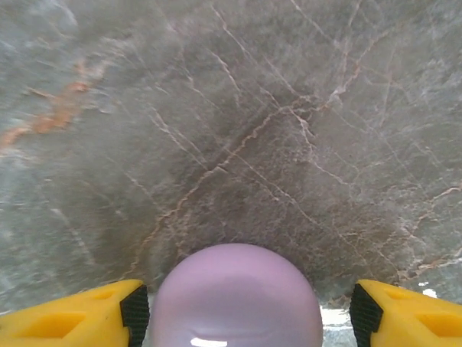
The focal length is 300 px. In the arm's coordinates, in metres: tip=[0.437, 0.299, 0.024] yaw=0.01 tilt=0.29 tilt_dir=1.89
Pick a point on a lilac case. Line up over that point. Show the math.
Lilac case: at (235, 305)
Going straight down, the gripper lands at: (249, 293)
Gap right in the image ≈ -0.002 m
Gap up in the image ≈ 0.005 m, ignoring height (the point only appears below the landing spot because of the viewpoint)
Image right, in the arm's axes = (cos(yaw), sin(yaw)) = (cos(0.01), sin(0.01)) = (1.000, 0.010)
Image up, in the arm's axes = (-sin(yaw), cos(yaw)) = (-0.010, 1.000)
Move = gap right × image right + gap up × image up = -0.002 × (1.000, 0.010) + 0.005 × (-0.010, 1.000) = (-0.002, 0.005) m
New position = tip + move = (0.437, 0.299) + (-0.002, 0.005) = (0.435, 0.304) m
Length of the move = √((-0.002)² + 0.005²) = 0.005 m
Lined up already (within 0.02 m)? 0.005 < 0.02, so yes
